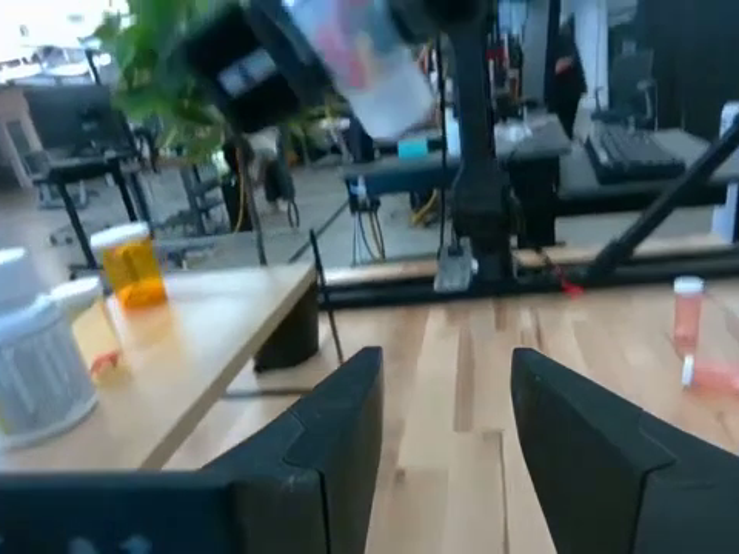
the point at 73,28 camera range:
192 in.
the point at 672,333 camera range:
20 in.
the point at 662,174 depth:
34 in.
